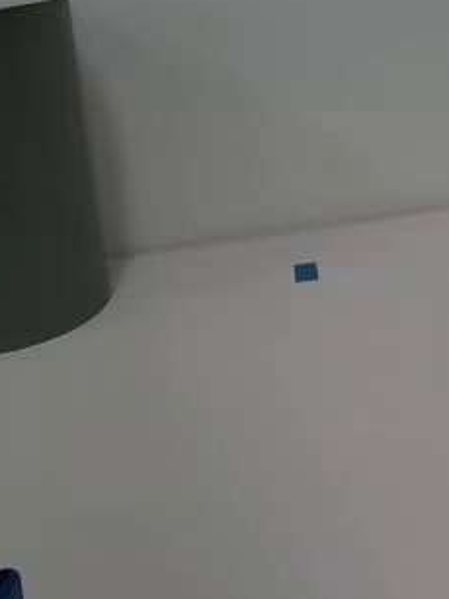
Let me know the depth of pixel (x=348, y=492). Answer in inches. about 14.5 in
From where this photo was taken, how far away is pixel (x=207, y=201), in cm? about 71.7 cm
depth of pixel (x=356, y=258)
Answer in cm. about 63.4 cm
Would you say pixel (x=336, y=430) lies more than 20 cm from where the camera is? yes
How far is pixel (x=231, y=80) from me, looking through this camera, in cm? about 67.2 cm
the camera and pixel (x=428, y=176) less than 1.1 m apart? yes
